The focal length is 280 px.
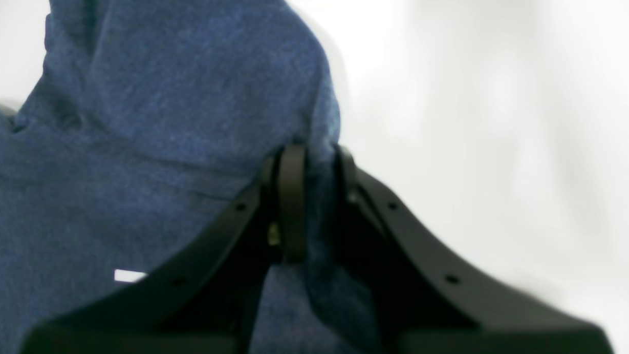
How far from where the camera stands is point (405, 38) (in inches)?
5.29

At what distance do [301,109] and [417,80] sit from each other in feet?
0.185

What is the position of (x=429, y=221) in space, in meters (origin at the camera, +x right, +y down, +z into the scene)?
(0.051, 0.020, 0.124)

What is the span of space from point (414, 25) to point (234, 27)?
0.282 ft

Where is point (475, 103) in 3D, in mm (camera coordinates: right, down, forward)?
(71, -32, 123)

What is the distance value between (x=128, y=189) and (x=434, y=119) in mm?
151

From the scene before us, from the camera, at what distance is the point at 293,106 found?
4.95 inches

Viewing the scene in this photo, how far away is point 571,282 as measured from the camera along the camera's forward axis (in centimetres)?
10.7

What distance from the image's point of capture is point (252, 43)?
13.3 cm

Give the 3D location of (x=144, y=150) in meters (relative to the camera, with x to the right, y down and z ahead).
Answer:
(-0.085, -0.013, 0.140)

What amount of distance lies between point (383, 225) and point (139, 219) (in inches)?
4.72

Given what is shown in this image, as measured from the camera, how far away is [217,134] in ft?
0.437

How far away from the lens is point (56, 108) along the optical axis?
0.511ft

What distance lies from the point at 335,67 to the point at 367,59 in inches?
0.63

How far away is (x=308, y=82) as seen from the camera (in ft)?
0.409

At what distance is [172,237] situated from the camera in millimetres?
134

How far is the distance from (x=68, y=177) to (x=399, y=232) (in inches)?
6.73

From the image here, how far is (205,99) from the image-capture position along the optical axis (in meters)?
0.136
